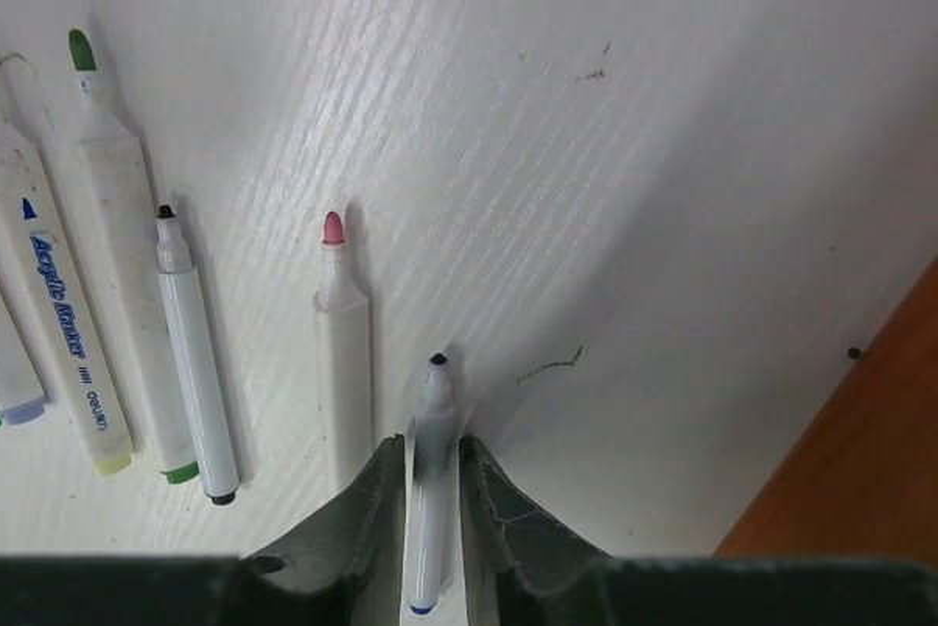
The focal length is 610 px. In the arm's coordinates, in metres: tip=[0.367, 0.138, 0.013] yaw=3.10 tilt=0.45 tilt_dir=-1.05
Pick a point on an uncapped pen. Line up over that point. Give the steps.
Uncapped pen: at (428, 516)
Where the gripper would land: (432, 444)
Error right in the picture: about -0.001 m
Error up in the picture: about -0.022 m
Picture right, in the arm's axes = (cos(yaw), sin(yaw)) = (cos(3.10), sin(3.10)) = (-0.999, 0.042)
Picture up, in the arm's axes = (-sin(yaw), cos(yaw)) = (-0.042, -0.999)
Move = error right * picture right + error up * picture up = -0.001 * (-0.999, 0.042) + (-0.022) * (-0.042, -0.999) = (0.002, 0.022) m
Goal = tip + move = (0.367, 0.138) + (0.002, 0.022) = (0.369, 0.160) m
Length of the move = sqrt(0.002^2 + 0.022^2) = 0.022 m
Lined up before moving (within 0.02 m)? 0.022 >= 0.02, so no
